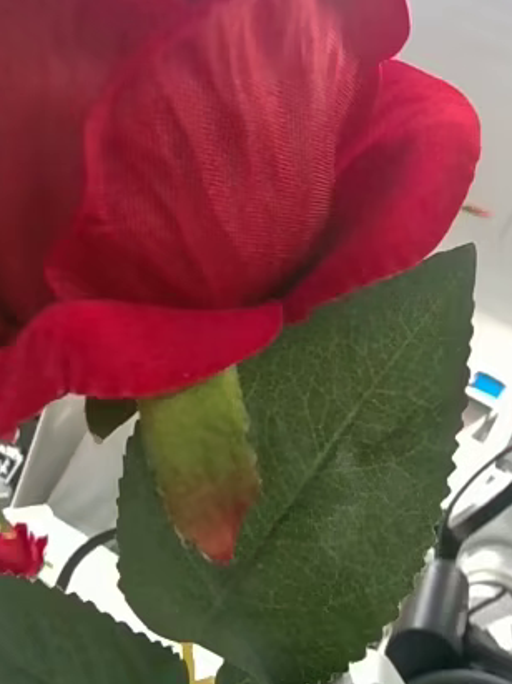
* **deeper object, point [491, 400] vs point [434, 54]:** point [491, 400]
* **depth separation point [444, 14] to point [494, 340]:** 2.64 meters
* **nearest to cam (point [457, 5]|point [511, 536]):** point [511, 536]
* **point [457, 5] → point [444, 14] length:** 0.08 meters
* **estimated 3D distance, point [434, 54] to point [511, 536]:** 2.85 meters
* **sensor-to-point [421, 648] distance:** 0.28 meters
